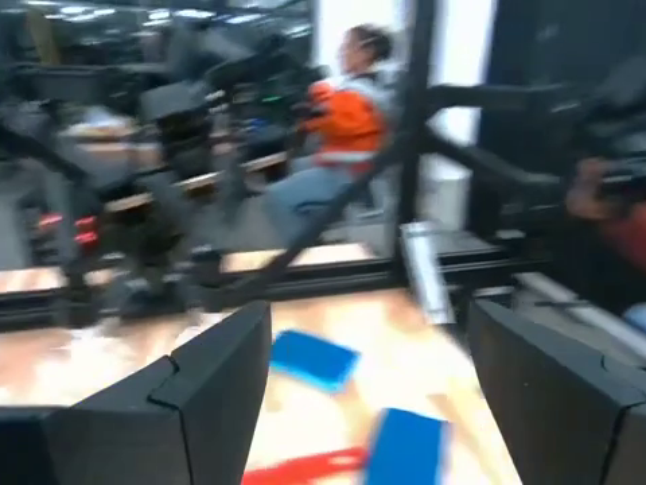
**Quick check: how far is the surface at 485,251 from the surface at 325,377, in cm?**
43.8 centimetres

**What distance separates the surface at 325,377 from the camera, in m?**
0.466 metres

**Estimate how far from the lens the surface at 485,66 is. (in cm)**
262.5 centimetres

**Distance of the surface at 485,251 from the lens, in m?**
0.771 metres

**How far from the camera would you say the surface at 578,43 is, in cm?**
200.7 centimetres

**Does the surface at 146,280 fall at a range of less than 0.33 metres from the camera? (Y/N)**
N

